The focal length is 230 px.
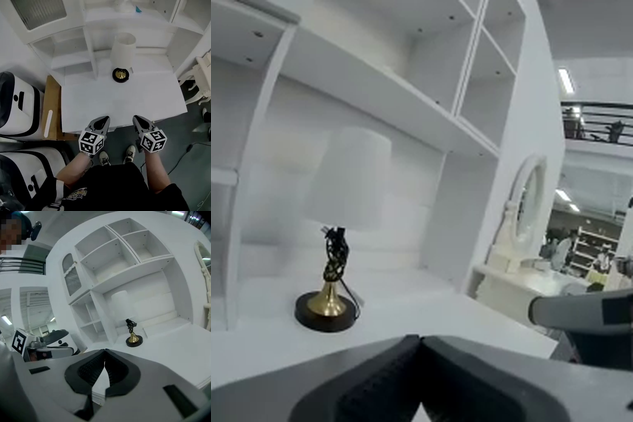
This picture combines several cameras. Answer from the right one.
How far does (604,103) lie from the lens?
3355mm

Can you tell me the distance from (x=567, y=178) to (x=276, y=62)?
16.416ft

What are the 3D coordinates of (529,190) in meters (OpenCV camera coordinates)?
(0.882, -0.180, 1.823)

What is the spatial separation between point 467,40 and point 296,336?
794 mm

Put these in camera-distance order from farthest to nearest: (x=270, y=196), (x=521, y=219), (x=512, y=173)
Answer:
(x=521, y=219) → (x=512, y=173) → (x=270, y=196)

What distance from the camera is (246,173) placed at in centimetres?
28.9

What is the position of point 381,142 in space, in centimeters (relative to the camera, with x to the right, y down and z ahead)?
(-7.3, -12.4, 41.1)

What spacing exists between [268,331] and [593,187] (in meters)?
5.085

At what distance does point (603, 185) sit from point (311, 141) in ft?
16.123

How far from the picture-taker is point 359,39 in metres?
0.574

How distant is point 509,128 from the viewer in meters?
0.779

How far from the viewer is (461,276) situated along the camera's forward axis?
32.07 inches

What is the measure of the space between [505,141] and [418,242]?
0.514m

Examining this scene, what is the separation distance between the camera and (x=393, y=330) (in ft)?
1.515

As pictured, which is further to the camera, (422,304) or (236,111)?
(422,304)

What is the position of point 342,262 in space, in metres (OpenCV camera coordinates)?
(-0.157, 0.101, 0.439)

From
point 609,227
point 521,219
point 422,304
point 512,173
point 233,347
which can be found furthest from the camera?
point 609,227

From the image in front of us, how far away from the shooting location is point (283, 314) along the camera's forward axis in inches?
15.62

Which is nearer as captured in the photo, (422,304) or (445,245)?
(422,304)

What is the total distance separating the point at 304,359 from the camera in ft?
0.992

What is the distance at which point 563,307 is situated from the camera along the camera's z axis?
6.39 inches

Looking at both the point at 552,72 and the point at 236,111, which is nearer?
the point at 236,111

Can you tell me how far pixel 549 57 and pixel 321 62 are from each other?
187.7cm
